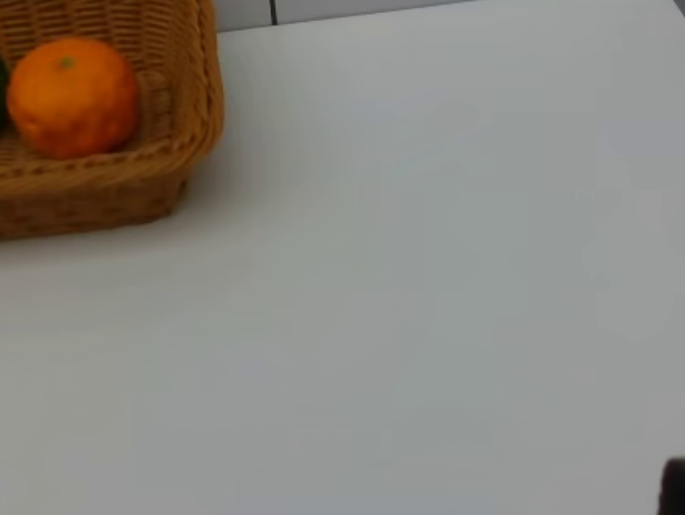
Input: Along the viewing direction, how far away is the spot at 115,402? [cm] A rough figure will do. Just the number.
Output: 46
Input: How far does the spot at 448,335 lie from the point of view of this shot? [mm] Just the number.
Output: 480
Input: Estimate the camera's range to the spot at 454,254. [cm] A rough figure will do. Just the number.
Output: 52
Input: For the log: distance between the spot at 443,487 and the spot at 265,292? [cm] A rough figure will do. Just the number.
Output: 15
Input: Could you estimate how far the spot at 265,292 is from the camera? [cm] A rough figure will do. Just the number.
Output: 51
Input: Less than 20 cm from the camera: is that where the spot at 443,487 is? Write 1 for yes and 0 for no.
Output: 0
